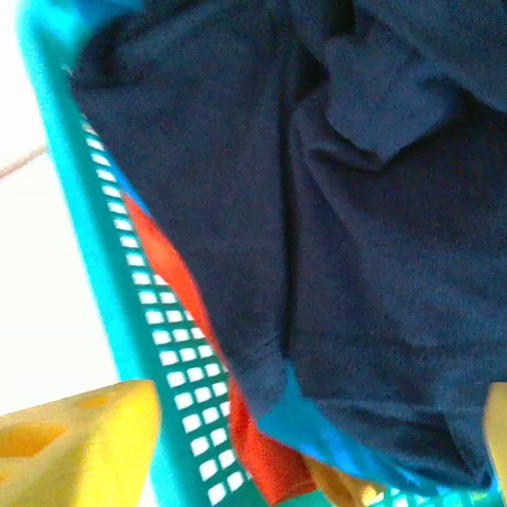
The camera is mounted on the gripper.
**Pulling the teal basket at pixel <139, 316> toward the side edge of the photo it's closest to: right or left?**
left

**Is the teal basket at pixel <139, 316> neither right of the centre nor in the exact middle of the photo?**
yes

